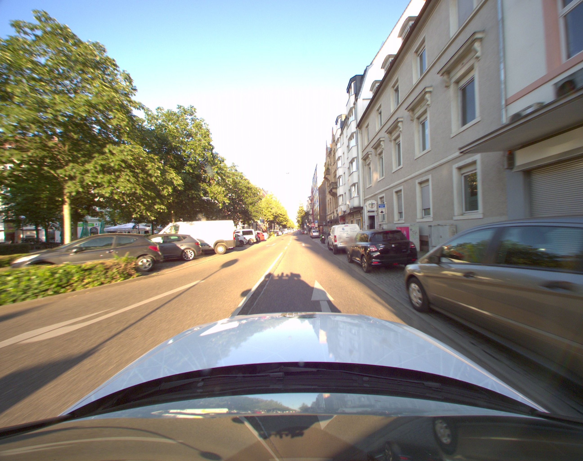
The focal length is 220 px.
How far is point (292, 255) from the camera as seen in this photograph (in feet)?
45.4

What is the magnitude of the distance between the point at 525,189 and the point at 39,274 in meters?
13.2

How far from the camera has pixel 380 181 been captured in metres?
17.8

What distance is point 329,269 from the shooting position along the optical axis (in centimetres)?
866

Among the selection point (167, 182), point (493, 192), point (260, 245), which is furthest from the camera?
point (260, 245)

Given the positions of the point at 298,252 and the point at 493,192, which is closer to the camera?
the point at 493,192

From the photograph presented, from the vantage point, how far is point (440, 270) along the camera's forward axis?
3.30 metres

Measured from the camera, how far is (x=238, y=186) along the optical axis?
3044 cm

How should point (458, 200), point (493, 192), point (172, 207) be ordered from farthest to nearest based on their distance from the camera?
point (172, 207) → point (458, 200) → point (493, 192)

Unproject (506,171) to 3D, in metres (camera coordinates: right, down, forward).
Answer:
(6.72, -1.82, 6.96)

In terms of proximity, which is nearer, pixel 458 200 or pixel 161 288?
pixel 161 288

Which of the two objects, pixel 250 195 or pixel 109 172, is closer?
pixel 109 172

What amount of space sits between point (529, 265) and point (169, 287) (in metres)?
7.13

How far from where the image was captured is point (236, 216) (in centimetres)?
3086

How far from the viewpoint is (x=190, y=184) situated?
15.5 meters

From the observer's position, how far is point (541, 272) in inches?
77.3

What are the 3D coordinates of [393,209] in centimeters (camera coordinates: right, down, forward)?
(688, -139, 1529)

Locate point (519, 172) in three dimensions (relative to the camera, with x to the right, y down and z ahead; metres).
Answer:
(6.72, -1.68, 6.56)

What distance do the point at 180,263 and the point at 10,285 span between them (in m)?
5.80

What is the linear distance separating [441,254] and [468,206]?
25.3ft

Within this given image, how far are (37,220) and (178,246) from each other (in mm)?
29698

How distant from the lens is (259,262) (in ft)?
35.9

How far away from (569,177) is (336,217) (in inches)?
1223
